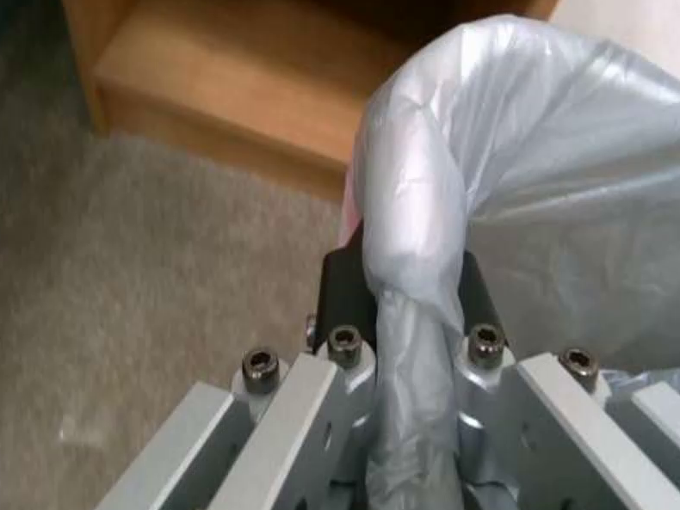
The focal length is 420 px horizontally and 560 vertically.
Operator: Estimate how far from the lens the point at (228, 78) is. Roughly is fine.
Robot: approximately 18 inches
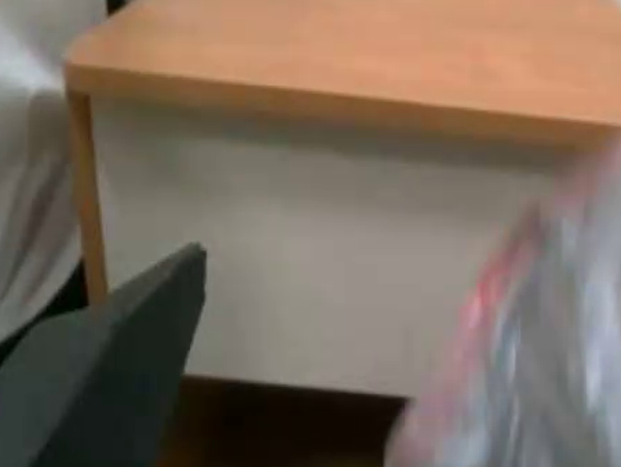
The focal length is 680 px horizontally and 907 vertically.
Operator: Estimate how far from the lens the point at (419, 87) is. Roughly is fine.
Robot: approximately 15 inches
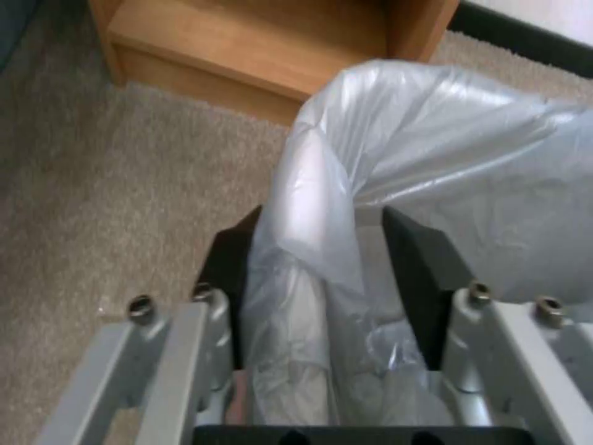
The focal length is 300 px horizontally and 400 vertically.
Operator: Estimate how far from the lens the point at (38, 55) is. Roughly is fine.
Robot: approximately 16 inches
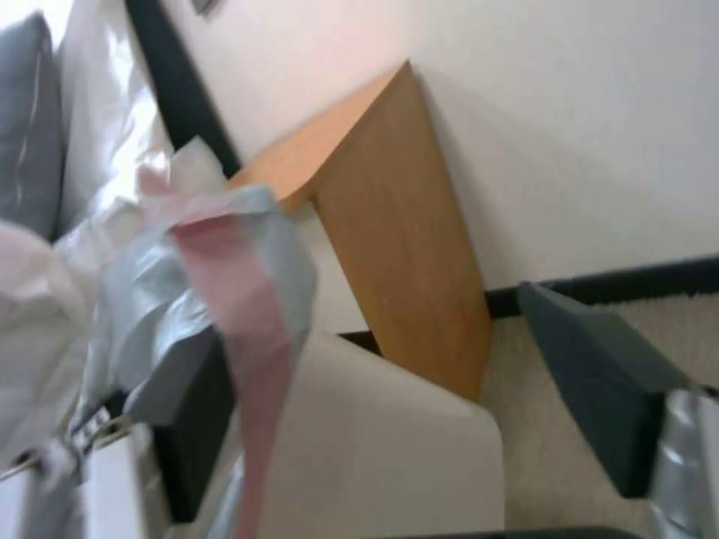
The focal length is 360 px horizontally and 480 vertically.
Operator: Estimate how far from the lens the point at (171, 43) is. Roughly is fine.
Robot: approximately 31 inches
